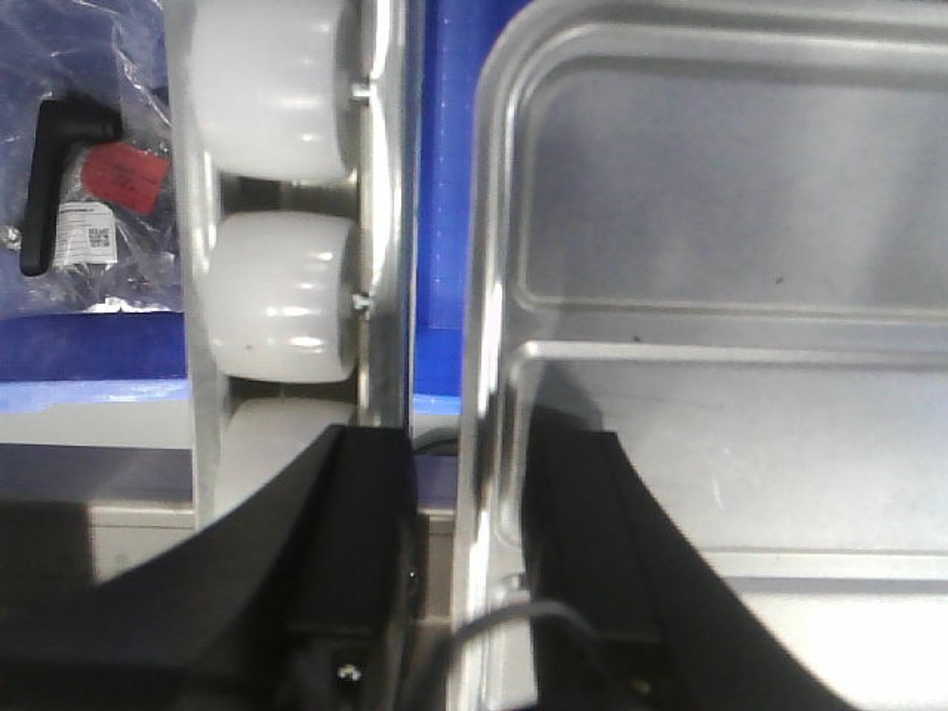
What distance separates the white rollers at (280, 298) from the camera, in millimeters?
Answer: 123
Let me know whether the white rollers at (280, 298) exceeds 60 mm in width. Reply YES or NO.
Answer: NO.
